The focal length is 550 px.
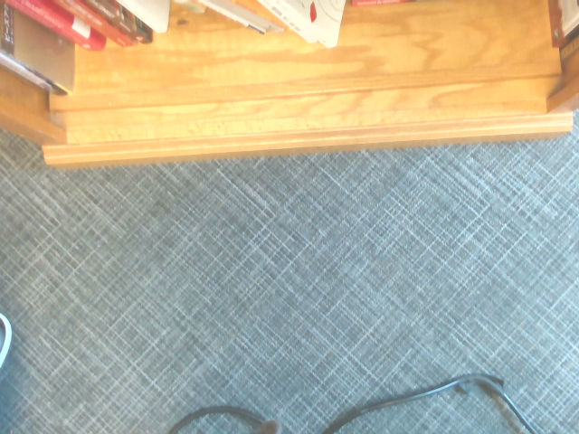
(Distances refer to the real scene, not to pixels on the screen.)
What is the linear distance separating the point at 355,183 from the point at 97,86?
199mm

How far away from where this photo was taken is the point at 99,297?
1.367 feet

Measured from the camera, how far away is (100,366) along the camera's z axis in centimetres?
41.4

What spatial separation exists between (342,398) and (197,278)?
0.140 metres

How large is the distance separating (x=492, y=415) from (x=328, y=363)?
0.125m

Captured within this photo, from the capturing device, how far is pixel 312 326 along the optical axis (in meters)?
0.413

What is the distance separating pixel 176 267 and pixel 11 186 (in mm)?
140

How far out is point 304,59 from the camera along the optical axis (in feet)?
1.266

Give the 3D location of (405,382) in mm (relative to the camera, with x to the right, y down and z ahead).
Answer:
(85, 127, 409)

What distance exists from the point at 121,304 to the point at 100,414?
3.25 inches

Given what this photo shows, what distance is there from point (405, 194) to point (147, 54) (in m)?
0.214

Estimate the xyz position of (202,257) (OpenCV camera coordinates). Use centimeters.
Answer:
(-6.7, 3.5, 41.7)

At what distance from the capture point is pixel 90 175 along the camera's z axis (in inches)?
16.57

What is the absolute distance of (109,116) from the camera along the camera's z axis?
1.272ft

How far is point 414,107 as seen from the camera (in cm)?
38.4

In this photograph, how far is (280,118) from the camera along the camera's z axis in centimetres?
38.6

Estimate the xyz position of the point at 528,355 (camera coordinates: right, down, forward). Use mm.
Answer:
(175, 107, 409)

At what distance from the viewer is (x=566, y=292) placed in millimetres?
410
